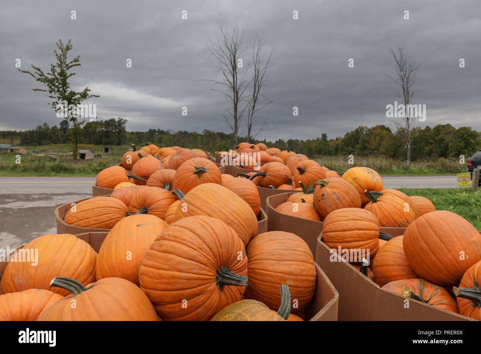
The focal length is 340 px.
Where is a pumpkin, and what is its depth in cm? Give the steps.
Pixel: (100, 301)
Endpoints: (44, 311), (151, 303)
Apparent span = √((151 - 44)² + (311 - 303)²) = 107 px
Real span ≈ 30.6 cm
Depth = focal length · real span / apparent span = 340 · 30.6 / 107 = 97.2 cm
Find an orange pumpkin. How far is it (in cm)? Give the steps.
Pixel: (194, 269)
Endpoints: (154, 304), (235, 233)
Apparent span = √((235 - 154)² + (304 - 233)²) = 108 px
Real span ≈ 34.0 cm
Depth = focal length · real span / apparent span = 340 · 34.0 / 108 = 107.0 cm
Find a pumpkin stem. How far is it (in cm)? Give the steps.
Pixel: (69, 284)
Endpoints: (51, 280), (87, 289)
Apparent span = √((87 - 51)² + (289 - 280)²) = 37 px
Real span ≈ 11.1 cm
Depth = focal length · real span / apparent span = 340 · 11.1 / 37 = 102.0 cm
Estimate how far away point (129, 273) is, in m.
1.219
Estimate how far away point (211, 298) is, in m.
1.044
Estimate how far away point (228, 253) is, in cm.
111.3
